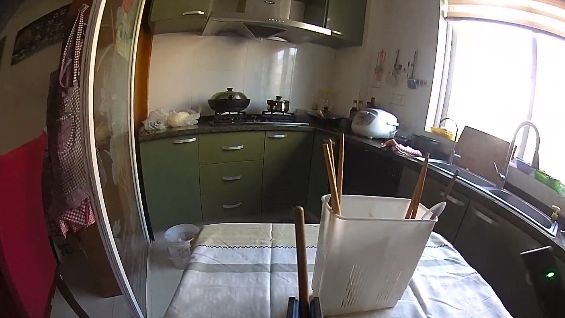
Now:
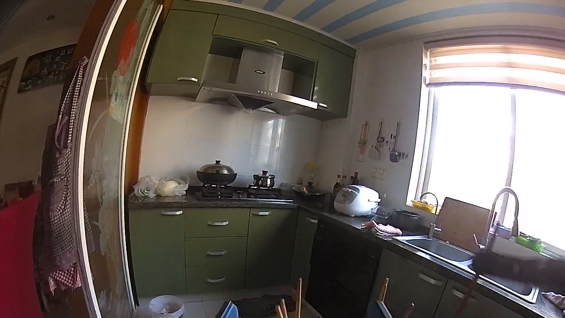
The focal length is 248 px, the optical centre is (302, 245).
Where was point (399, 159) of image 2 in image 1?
[417, 86]
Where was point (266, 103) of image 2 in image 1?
[277, 31]
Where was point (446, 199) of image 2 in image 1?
[466, 127]
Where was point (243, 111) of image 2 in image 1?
[253, 40]
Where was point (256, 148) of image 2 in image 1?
[268, 76]
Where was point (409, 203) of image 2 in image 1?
[428, 129]
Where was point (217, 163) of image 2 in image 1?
[229, 90]
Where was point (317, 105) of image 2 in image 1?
[331, 32]
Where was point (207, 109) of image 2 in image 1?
[215, 41]
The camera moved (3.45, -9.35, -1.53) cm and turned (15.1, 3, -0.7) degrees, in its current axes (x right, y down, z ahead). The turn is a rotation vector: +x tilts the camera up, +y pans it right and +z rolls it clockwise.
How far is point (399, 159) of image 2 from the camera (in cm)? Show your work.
Match in image 1: (417, 86)
Lens distortion: too large to triangulate
Estimated depth: about 172.6 cm
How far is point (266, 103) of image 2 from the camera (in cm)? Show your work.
Match in image 1: (277, 31)
Lens distortion: too large to triangulate
Estimated depth: about 176.3 cm
